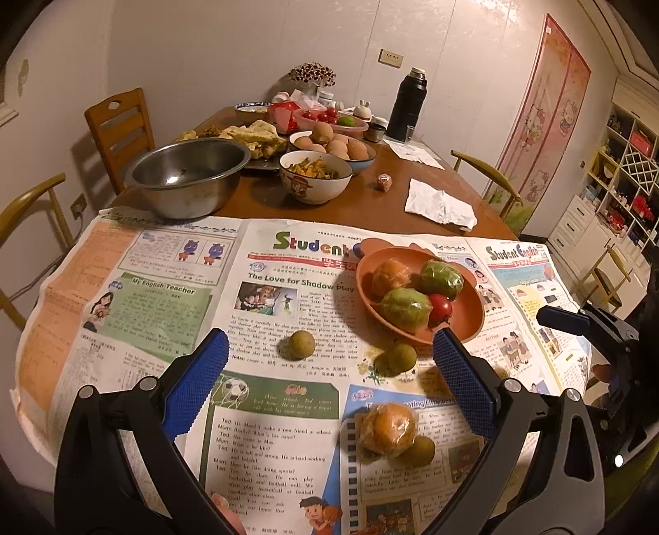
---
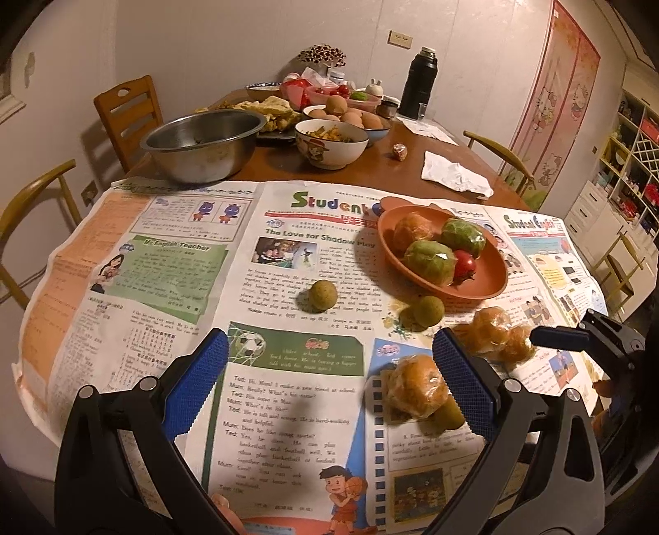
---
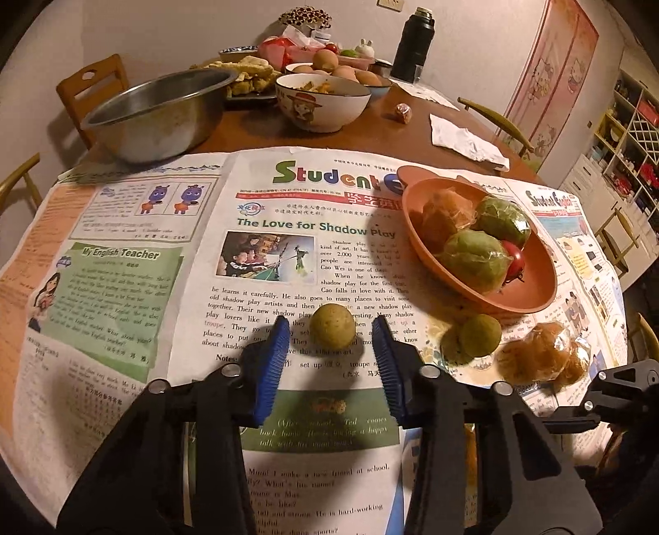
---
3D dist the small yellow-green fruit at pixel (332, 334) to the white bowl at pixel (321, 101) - 23 centimetres
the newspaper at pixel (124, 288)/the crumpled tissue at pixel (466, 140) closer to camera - the newspaper
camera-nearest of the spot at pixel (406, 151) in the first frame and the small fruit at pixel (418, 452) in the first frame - the small fruit at pixel (418, 452) in the first frame
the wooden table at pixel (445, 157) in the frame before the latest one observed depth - 54 centimetres
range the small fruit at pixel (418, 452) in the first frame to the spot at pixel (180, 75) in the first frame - 137 centimetres
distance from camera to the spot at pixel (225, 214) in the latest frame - 17 centimetres
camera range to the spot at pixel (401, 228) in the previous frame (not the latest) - 24 centimetres
